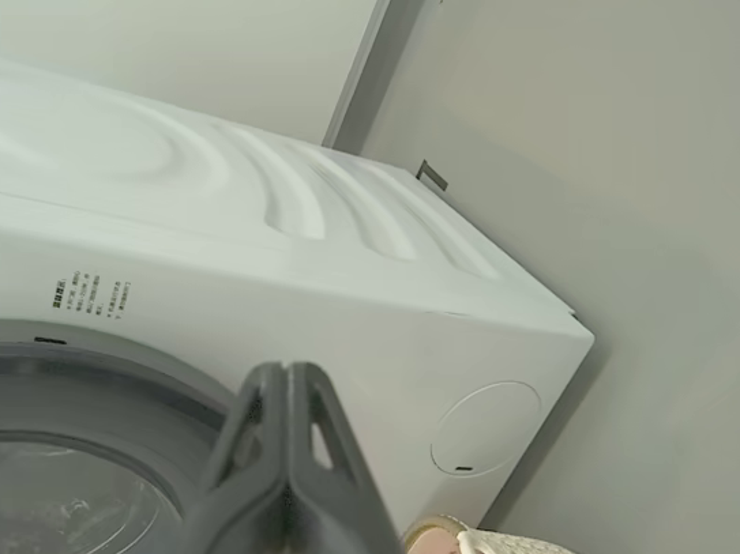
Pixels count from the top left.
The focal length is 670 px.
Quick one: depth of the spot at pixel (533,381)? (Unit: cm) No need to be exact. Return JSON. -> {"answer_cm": 56}
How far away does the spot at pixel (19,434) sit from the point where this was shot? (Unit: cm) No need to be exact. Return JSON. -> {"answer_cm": 42}
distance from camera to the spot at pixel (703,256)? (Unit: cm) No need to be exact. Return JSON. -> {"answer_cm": 59}
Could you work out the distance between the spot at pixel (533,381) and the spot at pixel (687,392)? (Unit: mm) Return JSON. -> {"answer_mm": 116}
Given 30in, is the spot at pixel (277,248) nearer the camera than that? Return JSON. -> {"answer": true}
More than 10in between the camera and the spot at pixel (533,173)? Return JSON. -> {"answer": true}
